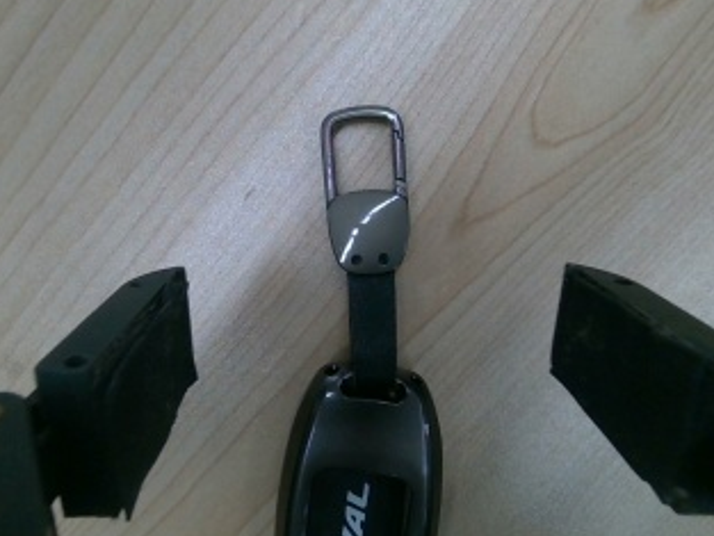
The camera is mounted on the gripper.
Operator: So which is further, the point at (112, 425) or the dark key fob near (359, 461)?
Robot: It would be the dark key fob near (359, 461).
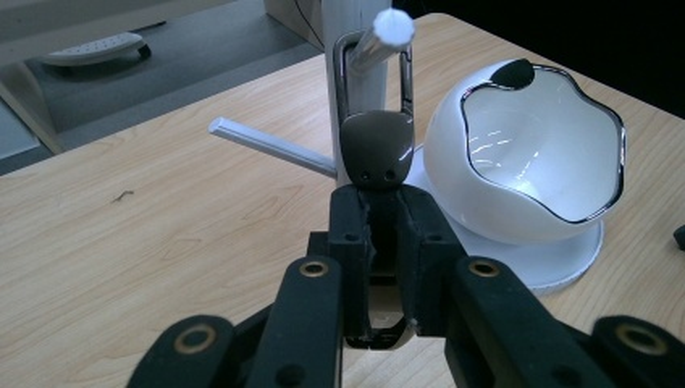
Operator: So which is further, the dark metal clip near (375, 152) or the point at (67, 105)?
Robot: It would be the point at (67, 105).
